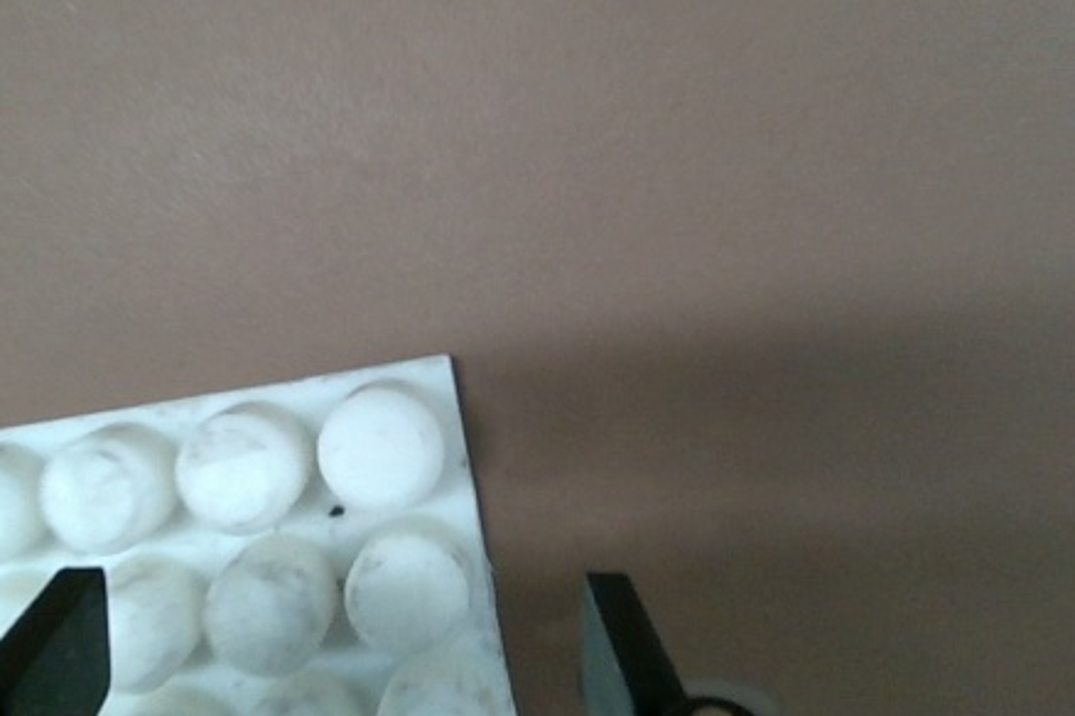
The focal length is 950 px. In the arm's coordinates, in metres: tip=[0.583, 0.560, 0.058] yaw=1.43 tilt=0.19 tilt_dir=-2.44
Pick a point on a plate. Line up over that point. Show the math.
Plate: pixel (239, 626)
Where the gripper would land: (390, 534)
Offset right in the picture ≈ -0.032 m
Offset up in the picture ≈ -0.018 m
Picture right, in the arm's axes = (cos(yaw), sin(yaw)) = (cos(1.43), sin(1.43)) = (0.140, 0.990)
Picture up, in the arm's axes = (-sin(yaw), cos(yaw)) = (-0.990, 0.140)
Move = offset right * picture right + offset up * picture up = -0.032 * (0.140, 0.990) + (-0.018) * (-0.990, 0.140) = (0.013, -0.034) m
New position = tip + move = (0.583, 0.560) + (0.013, -0.034) = (0.596, 0.526) m
Distance to move = sqrt(0.013^2 + (-0.034)^2) = 0.036 m
Lined up before the move (within 0.02 m)? 0.036 >= 0.02, so no
